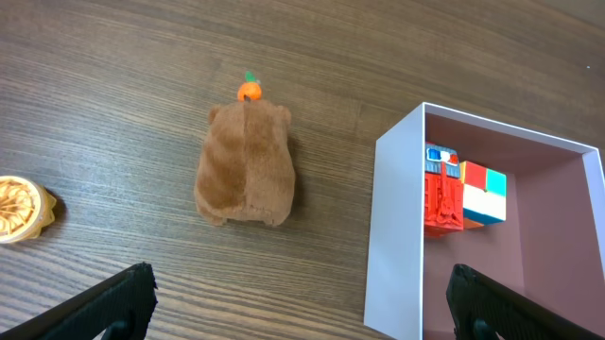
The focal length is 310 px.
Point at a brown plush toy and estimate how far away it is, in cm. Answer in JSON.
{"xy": [244, 164], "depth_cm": 21.6}
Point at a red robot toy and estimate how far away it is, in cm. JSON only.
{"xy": [440, 200], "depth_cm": 26.2}
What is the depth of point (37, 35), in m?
0.296
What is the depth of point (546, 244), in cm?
31.4
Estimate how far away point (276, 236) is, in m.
0.292
